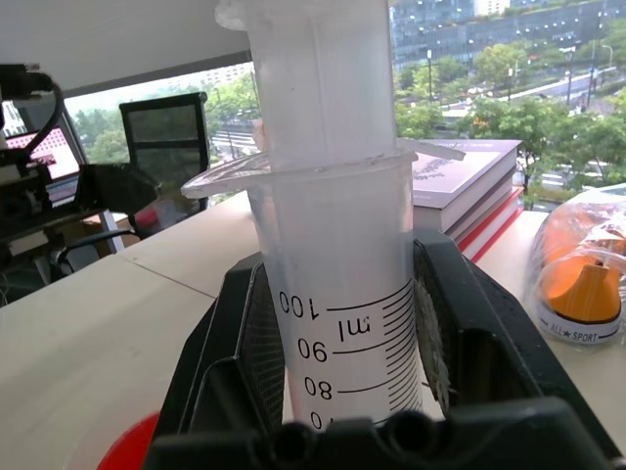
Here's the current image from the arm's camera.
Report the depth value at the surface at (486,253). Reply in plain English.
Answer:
In this image, the depth of the surface at (486,253) is roughly 47.9 centimeters.
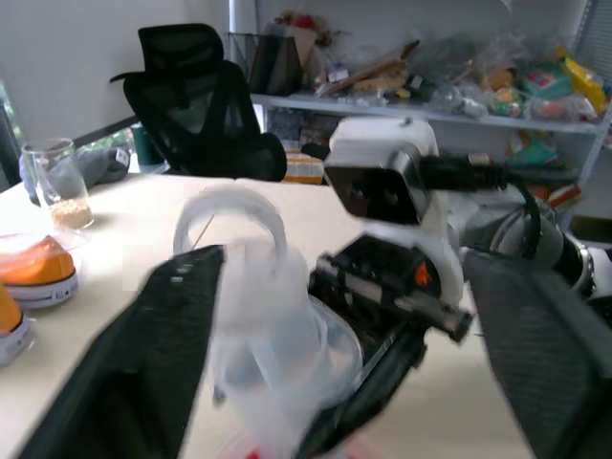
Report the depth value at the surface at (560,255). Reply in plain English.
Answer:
In this image, the depth of the surface at (560,255) is roughly 27.0 centimeters.
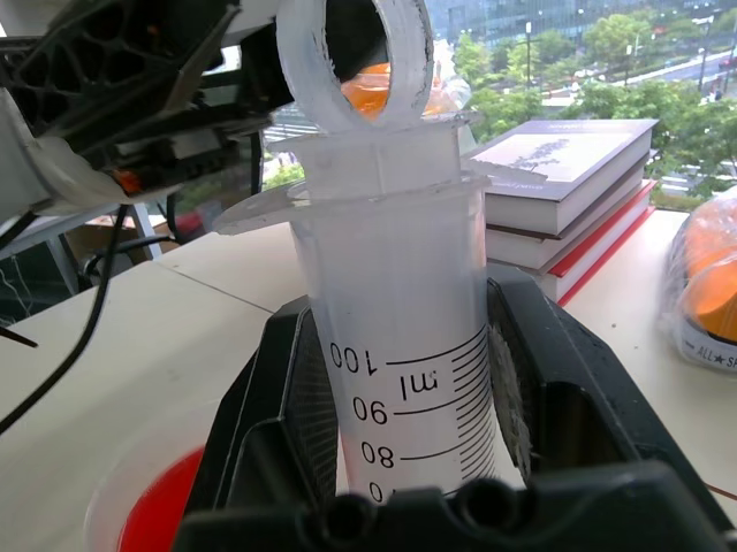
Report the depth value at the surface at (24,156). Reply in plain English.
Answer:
In this image, the depth of the surface at (24,156) is roughly 15.9 centimeters.
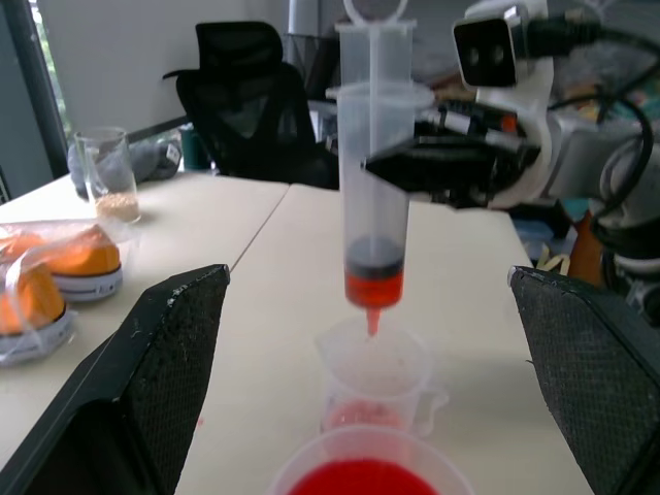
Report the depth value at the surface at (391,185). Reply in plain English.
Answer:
In this image, the depth of the surface at (391,185) is roughly 21.1 centimeters.
